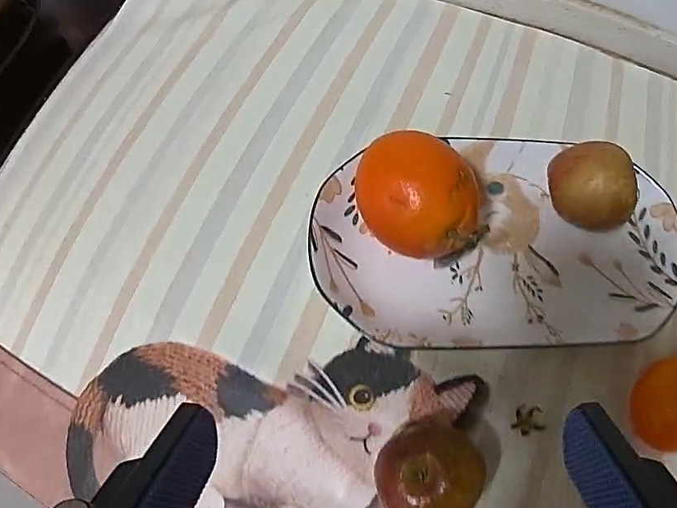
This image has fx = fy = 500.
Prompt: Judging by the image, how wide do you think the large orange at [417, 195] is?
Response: About 7.6 centimeters

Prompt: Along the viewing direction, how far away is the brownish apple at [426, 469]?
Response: About 25.4 centimeters

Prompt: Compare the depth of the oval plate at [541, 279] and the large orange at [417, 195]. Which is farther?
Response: The oval plate

